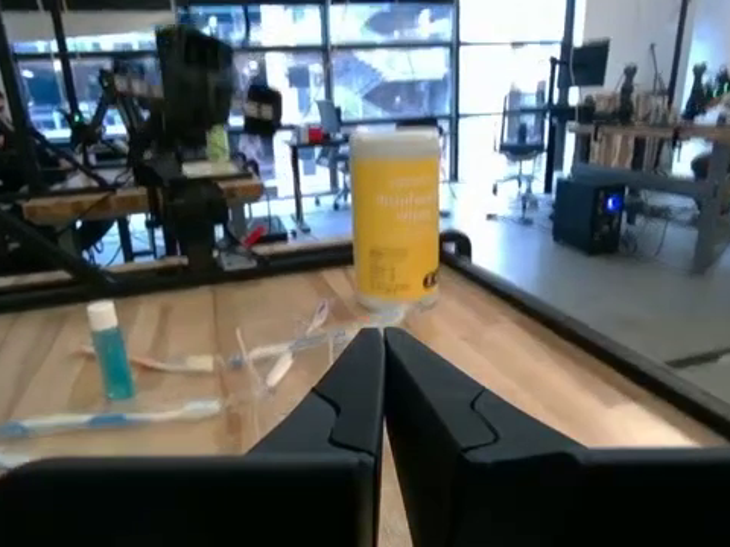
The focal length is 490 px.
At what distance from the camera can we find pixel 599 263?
3.262 m

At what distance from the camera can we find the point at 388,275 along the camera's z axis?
1.974 feet

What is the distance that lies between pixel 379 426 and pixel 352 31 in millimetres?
5010

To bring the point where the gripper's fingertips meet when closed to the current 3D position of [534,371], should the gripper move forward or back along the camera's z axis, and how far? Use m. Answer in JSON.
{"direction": "forward", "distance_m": 0.360}

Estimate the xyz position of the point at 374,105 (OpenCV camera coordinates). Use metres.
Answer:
(0.090, -1.609, 4.736)

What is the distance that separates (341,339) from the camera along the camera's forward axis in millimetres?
546

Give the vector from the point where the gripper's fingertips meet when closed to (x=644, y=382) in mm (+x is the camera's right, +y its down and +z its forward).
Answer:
(233, 76, 323)

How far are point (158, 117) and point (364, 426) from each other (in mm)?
613

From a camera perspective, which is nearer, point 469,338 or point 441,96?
point 469,338

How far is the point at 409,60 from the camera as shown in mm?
4701

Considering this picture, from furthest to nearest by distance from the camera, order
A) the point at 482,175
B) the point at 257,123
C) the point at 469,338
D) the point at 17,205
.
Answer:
1. the point at 482,175
2. the point at 17,205
3. the point at 257,123
4. the point at 469,338

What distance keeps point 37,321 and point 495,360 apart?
573 mm

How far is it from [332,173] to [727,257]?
3088mm

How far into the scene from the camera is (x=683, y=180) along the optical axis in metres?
2.986

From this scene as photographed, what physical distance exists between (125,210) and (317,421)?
172.5 centimetres

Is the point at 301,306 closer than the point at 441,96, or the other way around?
the point at 301,306

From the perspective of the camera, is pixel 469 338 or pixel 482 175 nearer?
pixel 469 338

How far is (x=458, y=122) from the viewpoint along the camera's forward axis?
16.120 ft

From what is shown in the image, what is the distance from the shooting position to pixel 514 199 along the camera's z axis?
15.120ft

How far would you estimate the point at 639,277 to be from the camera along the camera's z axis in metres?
2.995

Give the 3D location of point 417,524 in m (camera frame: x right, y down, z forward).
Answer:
(0.008, 0.041, 0.080)

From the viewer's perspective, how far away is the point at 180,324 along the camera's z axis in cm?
60.1

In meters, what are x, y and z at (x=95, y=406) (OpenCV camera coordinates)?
(-0.246, 0.121, 0.439)

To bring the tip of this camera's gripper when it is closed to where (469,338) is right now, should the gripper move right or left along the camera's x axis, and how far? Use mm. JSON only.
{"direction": "right", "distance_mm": 106}

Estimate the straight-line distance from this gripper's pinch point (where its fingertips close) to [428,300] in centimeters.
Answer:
52.2

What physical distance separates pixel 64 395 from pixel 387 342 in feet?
1.547

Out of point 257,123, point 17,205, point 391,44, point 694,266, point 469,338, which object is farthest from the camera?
point 391,44
